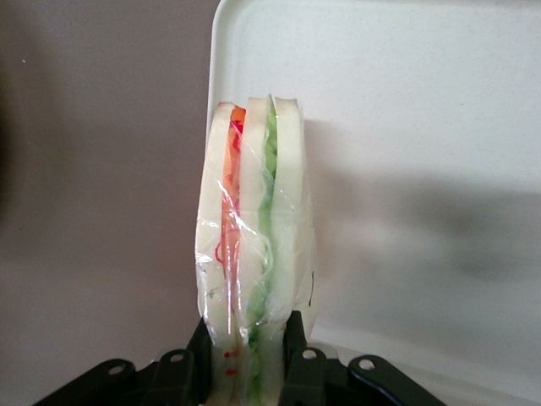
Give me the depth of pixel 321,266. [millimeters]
240
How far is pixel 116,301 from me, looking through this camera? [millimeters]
309
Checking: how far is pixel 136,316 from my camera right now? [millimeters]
308
